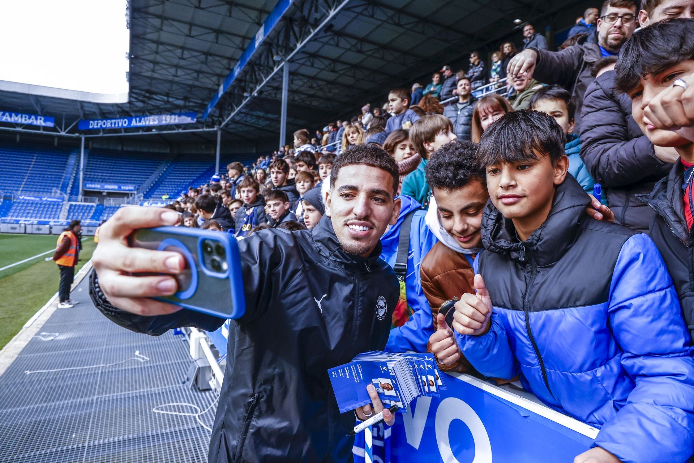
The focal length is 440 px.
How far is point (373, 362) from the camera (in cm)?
80.2
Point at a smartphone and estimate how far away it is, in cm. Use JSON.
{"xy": [201, 268], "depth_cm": 53.3}
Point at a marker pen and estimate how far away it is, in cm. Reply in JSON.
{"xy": [371, 421], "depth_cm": 81.6}
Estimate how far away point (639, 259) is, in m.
0.734
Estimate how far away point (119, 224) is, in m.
0.561
